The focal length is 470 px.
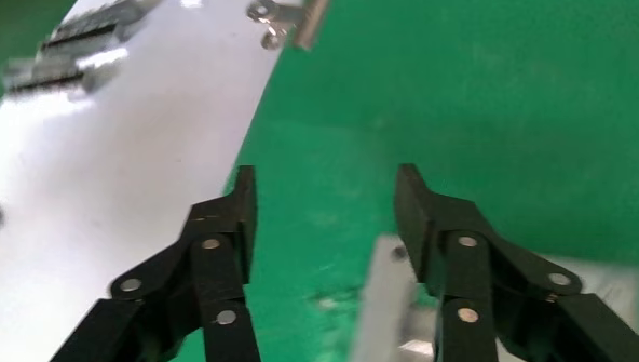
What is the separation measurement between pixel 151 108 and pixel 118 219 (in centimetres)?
13.9

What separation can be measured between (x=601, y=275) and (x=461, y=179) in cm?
7.8

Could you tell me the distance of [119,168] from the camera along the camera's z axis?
0.482 metres

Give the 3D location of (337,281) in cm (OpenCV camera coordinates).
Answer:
(0.9, 5.2, 24.8)

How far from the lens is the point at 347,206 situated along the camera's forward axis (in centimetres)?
26.9

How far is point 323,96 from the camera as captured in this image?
0.318m

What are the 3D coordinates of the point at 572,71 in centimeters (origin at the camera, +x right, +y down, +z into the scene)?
(14.9, -6.4, 28.2)

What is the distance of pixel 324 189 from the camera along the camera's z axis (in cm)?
27.9

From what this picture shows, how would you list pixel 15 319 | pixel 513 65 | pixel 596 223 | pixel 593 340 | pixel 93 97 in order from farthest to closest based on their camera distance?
pixel 93 97 > pixel 15 319 > pixel 513 65 > pixel 596 223 > pixel 593 340

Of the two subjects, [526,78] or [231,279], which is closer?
[231,279]

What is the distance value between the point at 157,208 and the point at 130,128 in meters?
0.122

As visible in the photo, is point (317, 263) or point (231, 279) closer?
point (231, 279)

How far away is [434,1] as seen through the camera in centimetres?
34.1

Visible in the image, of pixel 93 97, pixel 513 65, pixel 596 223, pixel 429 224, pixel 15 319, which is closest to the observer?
pixel 429 224

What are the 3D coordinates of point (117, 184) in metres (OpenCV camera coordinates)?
(-0.209, 0.003, 0.472)

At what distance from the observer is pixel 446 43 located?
0.316 m

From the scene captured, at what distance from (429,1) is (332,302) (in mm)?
228

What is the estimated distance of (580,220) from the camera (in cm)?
23.5

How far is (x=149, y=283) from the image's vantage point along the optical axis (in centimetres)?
10.4

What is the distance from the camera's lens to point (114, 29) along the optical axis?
0.598 meters

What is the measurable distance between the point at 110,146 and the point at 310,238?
0.335 meters

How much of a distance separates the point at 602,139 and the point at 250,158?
0.201 metres

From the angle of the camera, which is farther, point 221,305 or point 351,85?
point 351,85
